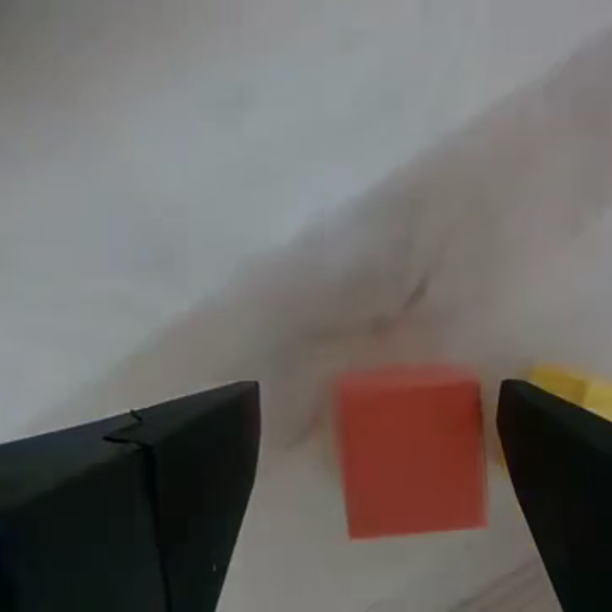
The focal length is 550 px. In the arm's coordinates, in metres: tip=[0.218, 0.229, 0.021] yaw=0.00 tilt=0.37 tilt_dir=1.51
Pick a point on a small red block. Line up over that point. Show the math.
Small red block: pixel (410, 451)
Spot straight below the gripper: (380, 406)
Gap right in the picture ≈ 0.006 m
Gap up in the picture ≈ -0.009 m
Picture right, in the arm's axes = (cos(yaw), sin(yaw)) = (cos(0.00), sin(0.00)) = (1.000, 0.000)
Picture up, in the arm's axes = (-sin(yaw), cos(yaw)) = (0.000, 1.000)
Move = gap right · picture right + gap up · picture up = 0.006 · (1.000, 0.000) + (-0.009) · (0.000, 1.000) = (0.006, -0.009) m
New position = tip + move = (0.218, 0.229) + (0.006, -0.009) = (0.224, 0.220) m
Distance to move = √(0.006² + (-0.009)²) = 0.011 m
Lined up before the move (within 0.02 m)? 0.011 < 0.02, so yes
